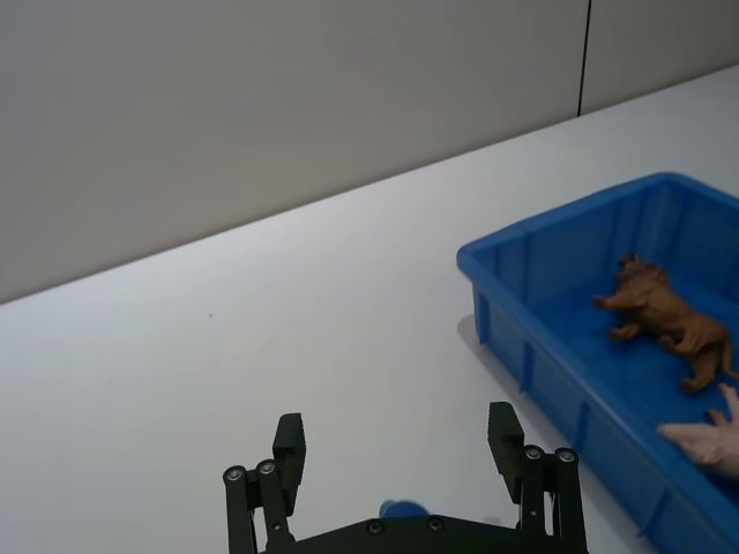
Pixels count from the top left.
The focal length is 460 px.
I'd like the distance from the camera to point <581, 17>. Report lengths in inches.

20.4

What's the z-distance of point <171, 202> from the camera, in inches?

18.3

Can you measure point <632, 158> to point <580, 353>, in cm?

29.6

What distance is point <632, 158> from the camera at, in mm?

479

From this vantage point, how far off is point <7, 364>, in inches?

14.3

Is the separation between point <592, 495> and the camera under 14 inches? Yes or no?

yes

